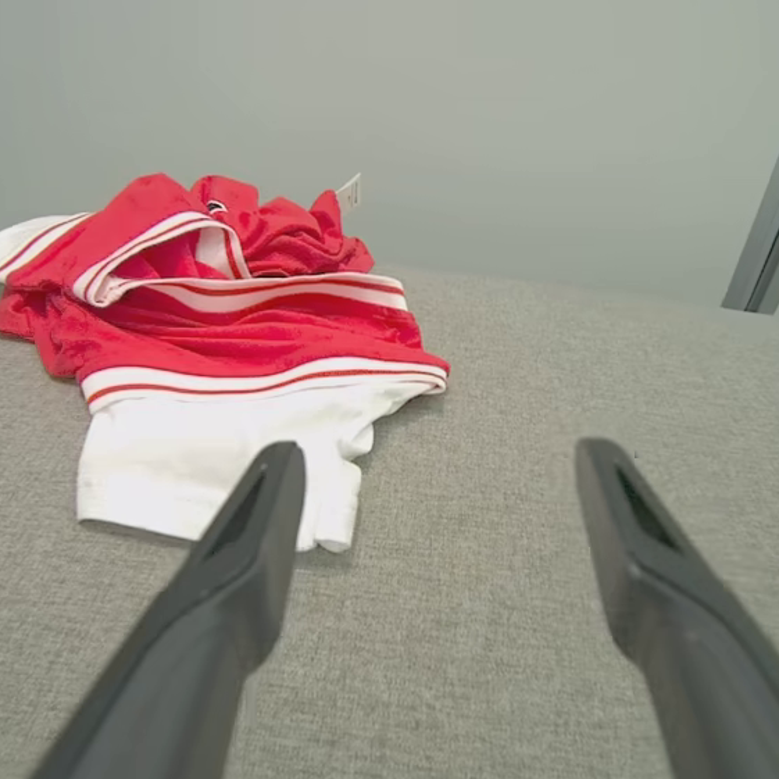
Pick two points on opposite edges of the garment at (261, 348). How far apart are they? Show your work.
Real size ~ 15.9 cm
Endpoints: (90, 428), (400, 285)
Apparent size = sqrt((400 - 90)**2 + (428 - 285)**2) = 341 px
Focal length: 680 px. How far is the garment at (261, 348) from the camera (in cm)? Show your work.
Depth = focal length * real size / apparent size = 680 * 15.9 / 341 = 31.7 cm
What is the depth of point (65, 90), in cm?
67.1
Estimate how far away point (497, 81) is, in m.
0.646
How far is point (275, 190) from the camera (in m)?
0.718
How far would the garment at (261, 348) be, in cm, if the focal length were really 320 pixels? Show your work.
Depth = focal length * real size / apparent size = 320 * 15.9 / 341 = 14.9 cm
